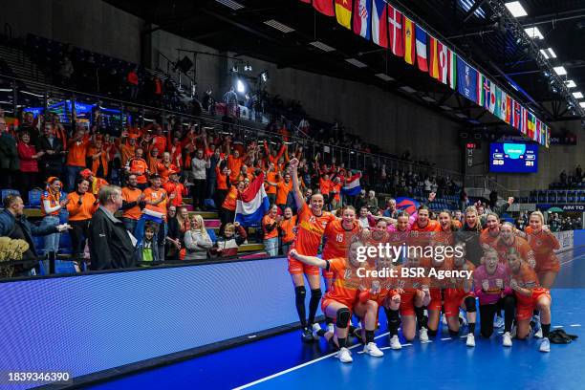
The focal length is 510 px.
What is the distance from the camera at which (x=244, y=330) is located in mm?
6641

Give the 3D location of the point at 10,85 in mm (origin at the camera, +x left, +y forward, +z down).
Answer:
(6146, 11078, -2389)

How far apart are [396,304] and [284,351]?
1.48m

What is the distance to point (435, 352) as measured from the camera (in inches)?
241

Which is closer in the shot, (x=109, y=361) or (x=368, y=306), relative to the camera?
(x=109, y=361)

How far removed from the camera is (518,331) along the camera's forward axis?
670cm

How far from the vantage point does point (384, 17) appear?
1186cm

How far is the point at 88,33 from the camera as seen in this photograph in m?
16.9

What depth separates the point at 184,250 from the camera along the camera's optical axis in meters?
8.10

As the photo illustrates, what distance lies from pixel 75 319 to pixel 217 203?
23.0ft

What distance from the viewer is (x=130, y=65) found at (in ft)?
56.4

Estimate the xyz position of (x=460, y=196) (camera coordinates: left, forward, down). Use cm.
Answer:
(-928, 2806, 8)

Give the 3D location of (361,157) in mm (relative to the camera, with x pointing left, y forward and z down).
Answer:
(-2874, 21047, -1566)

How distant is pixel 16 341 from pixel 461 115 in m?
30.3

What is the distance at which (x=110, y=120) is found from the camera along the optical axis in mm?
13047

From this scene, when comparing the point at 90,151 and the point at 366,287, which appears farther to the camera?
the point at 90,151

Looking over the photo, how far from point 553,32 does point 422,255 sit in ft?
55.1

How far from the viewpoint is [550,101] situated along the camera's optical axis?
3394 centimetres

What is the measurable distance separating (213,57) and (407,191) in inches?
400

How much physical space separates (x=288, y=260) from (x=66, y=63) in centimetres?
998

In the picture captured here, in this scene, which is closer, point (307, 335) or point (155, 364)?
point (155, 364)

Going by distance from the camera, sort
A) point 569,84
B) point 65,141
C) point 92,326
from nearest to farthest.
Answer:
point 92,326, point 65,141, point 569,84

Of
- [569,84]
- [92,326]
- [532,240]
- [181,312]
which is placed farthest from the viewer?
[569,84]
